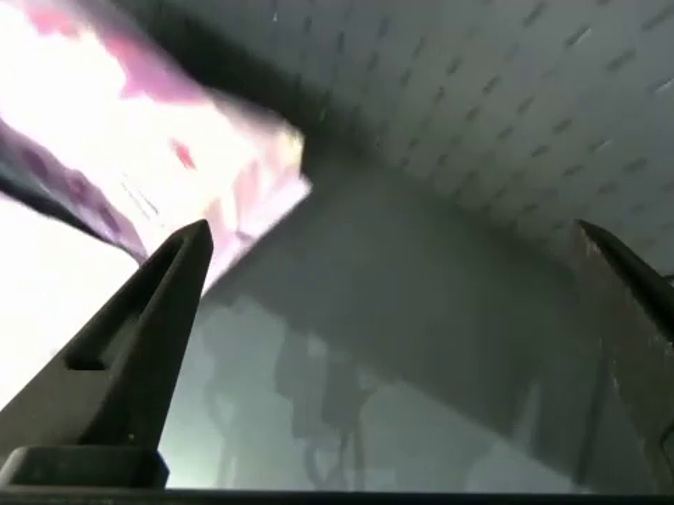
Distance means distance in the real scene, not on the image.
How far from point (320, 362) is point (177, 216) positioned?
12.8 cm

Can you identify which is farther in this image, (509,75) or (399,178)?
(399,178)

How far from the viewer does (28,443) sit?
0.221ft

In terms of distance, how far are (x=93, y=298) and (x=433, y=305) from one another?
21.7 centimetres

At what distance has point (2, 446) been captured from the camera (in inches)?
2.64

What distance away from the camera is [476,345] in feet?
1.07

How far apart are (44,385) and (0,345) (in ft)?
0.49

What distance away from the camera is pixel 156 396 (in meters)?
0.09

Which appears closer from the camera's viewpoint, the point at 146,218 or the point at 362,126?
the point at 146,218

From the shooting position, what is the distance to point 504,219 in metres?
0.35

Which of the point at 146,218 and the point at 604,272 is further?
the point at 146,218

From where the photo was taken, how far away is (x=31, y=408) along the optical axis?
7.2cm

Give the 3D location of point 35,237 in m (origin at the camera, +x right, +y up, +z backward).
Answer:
(-0.137, 0.007, -0.215)

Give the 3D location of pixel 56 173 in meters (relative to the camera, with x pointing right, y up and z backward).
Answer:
(-0.155, 0.044, -0.260)

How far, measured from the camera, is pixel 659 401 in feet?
0.27

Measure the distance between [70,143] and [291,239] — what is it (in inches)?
5.71

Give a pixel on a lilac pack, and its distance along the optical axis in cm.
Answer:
[128, 114], 24.9 cm

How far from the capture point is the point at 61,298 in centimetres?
20.6
